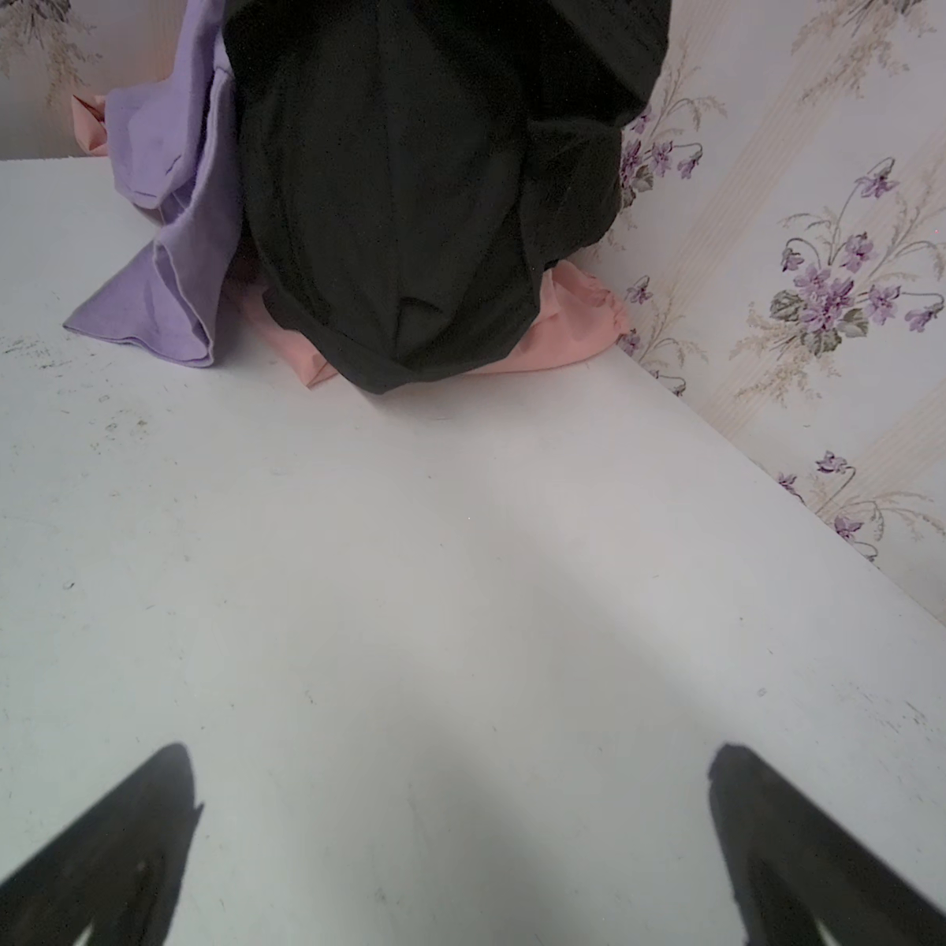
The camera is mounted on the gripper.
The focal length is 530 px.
depth from camera for the black cloth near <430, 120>
A rough figure will do. Spell it out.
Twenty-six centimetres.
what correction lines the end effector up with the black cloth near <430, 120>? horizontal and vertical
A rough figure will do. Spell it out.
Left: zero centimetres, up: eleven centimetres.
